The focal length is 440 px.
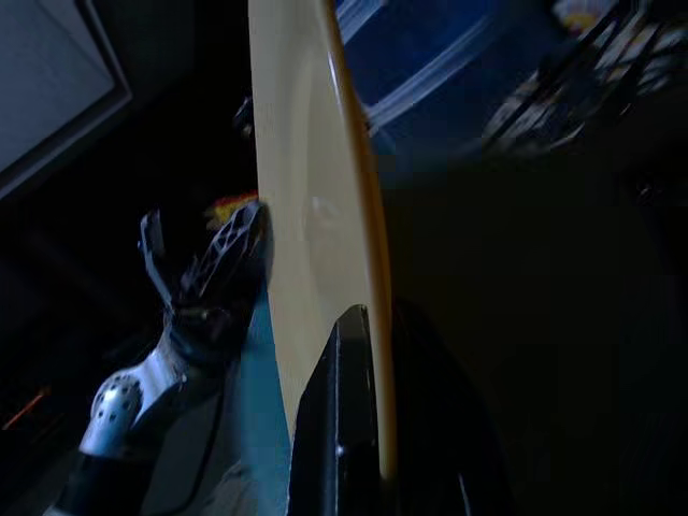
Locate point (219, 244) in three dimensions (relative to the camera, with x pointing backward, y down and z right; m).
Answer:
(-0.262, -0.001, -0.072)

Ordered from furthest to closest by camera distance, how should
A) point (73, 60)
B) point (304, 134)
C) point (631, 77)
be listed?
point (73, 60), point (631, 77), point (304, 134)

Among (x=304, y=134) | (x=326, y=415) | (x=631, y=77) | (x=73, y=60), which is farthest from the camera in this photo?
(x=73, y=60)

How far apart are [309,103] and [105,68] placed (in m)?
1.244

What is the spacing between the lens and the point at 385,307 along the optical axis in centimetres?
7.1

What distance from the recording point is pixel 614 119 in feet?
0.813

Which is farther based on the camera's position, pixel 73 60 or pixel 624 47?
pixel 73 60

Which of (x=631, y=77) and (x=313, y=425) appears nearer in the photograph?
(x=313, y=425)

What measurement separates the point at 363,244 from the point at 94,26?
1.226 metres

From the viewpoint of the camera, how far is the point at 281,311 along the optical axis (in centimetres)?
22.8

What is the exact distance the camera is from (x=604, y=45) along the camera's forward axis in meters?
0.307

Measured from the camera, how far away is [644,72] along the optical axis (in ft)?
0.806

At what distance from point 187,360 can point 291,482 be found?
10.13 inches

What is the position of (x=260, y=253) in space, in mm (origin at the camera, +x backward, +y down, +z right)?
(-265, 4, -48)

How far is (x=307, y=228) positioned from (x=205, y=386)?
190 millimetres

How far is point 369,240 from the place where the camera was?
68 millimetres

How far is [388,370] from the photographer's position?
7.0 centimetres

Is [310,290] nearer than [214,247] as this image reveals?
Yes

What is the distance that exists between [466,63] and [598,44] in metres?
0.180

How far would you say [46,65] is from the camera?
104.5 cm

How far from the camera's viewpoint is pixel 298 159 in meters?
0.168

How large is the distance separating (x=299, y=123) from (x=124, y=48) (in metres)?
1.198

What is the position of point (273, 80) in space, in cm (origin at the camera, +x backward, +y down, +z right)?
(-16.8, -6.4, -2.6)
